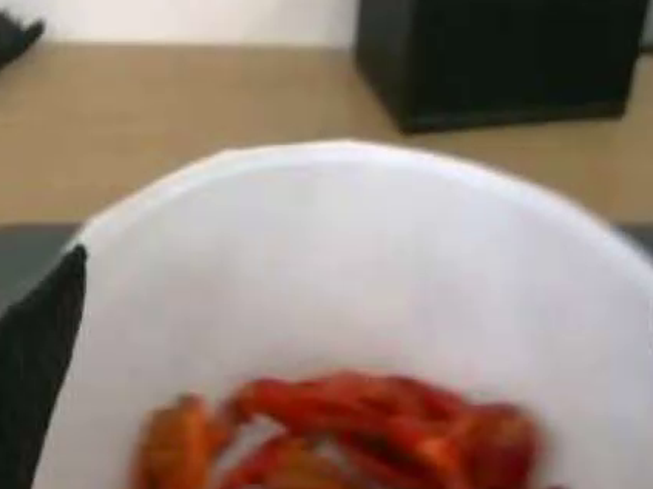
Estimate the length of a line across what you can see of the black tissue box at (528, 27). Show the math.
Actual span ≈ 22.4 cm
Edge pixels: (359, 23), (641, 31)
Span in pixels = sqrt((641 - 359)^2 + (31 - 23)^2) = 282 px
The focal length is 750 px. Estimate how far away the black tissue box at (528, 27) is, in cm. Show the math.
Depth = focal length * actual span / span in pixels = 750 * 22.4 / 282 = 59.6 cm
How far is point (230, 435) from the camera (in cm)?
32.4
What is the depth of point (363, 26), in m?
0.64
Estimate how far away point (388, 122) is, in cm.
59.1
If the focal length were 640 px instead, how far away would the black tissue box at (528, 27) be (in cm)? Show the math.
Depth = focal length * actual span / span in pixels = 640 * 22.4 / 282 = 50.8 cm
